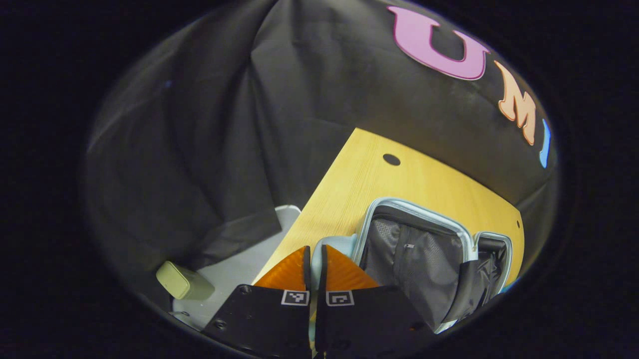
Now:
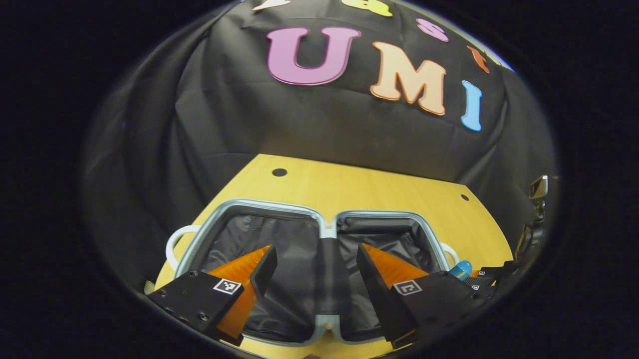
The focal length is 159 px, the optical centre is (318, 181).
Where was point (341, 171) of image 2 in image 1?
[440, 169]
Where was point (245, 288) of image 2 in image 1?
on the gripper
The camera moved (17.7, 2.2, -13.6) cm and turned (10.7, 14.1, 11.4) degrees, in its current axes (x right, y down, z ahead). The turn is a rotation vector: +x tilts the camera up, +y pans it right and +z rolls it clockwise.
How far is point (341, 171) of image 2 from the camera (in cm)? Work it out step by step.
Match in image 1: (440, 169)
Lens distortion: too large to triangulate
Depth: about 62.1 cm
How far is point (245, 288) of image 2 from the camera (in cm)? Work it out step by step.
Match in image 1: it moves with the camera, so can't triangulate
Depth: about 6.6 cm
